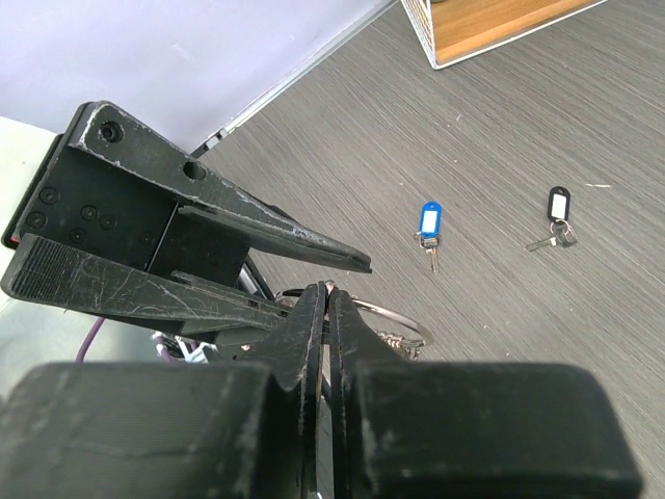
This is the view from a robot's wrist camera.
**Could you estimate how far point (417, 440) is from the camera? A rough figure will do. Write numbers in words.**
Three centimetres

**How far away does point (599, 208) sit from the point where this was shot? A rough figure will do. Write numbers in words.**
Forty-four centimetres

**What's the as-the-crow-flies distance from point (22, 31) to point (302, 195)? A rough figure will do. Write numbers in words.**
Thirty-nine centimetres

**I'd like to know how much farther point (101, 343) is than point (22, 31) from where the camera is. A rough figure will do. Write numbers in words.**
Nine centimetres

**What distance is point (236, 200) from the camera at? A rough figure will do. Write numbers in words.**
Seventeen centimetres

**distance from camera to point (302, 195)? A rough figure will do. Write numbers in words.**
Fifty-six centimetres

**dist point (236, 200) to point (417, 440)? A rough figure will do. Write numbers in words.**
Fourteen centimetres

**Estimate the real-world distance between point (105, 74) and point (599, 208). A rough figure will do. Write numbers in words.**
Sixty-five centimetres

